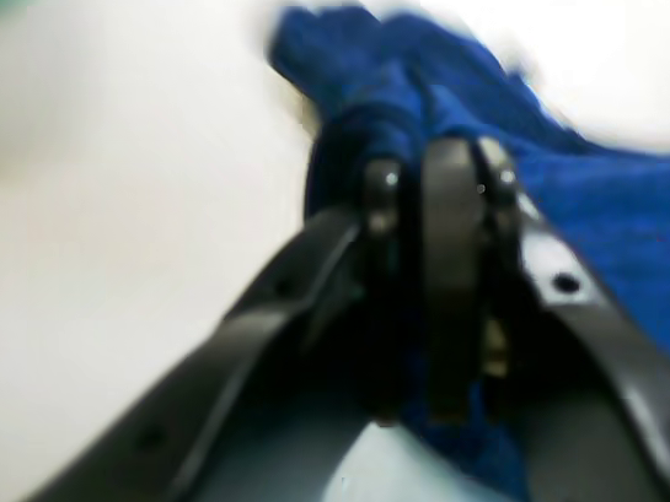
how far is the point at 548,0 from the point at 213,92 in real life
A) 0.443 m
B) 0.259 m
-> B
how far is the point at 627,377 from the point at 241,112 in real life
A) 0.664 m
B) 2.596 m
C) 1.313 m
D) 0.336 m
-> D
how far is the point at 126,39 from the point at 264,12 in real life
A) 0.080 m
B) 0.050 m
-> A
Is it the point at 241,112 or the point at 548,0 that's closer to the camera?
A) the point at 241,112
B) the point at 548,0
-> A
